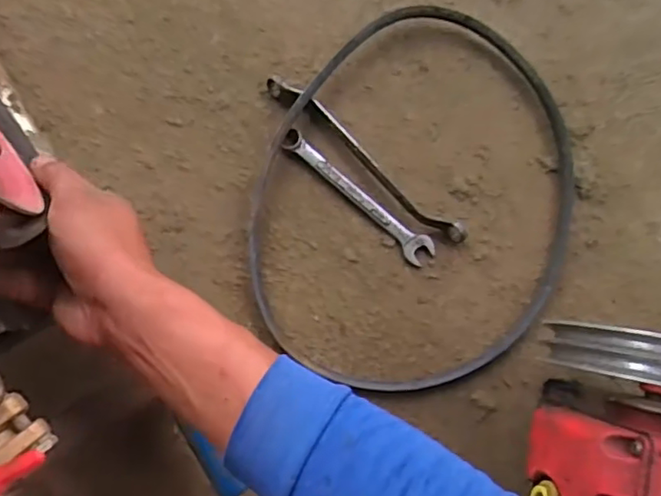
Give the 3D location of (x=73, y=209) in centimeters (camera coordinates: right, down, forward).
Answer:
(-15.4, -2.3, 36.3)

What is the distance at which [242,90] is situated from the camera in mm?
560

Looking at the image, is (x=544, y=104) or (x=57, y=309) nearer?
(x=57, y=309)

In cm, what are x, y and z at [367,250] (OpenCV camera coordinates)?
(3.5, 0.3, 55.7)

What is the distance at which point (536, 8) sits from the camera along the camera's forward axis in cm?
60.1

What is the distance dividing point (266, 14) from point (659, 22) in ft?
1.338

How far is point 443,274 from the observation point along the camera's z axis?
0.560 metres

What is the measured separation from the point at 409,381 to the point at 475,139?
245 mm

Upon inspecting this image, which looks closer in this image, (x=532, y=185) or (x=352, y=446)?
(x=352, y=446)

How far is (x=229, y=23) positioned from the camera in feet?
1.852

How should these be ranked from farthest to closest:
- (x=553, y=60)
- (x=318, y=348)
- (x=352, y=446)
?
(x=553, y=60), (x=318, y=348), (x=352, y=446)

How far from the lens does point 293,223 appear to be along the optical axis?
551 mm

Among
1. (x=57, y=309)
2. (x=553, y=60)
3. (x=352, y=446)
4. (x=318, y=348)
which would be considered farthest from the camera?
(x=553, y=60)

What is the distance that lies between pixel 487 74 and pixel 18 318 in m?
0.468

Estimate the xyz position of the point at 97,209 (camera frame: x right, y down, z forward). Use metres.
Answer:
(-0.141, -0.023, 0.365)

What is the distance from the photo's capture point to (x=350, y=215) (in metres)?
0.560

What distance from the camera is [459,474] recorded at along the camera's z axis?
0.313m

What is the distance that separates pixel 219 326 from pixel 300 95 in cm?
27.4

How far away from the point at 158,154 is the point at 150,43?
4.12 inches

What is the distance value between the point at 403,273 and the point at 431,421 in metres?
0.141

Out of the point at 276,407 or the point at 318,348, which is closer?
the point at 276,407

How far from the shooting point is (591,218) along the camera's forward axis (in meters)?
0.580

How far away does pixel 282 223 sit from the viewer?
21.67 inches
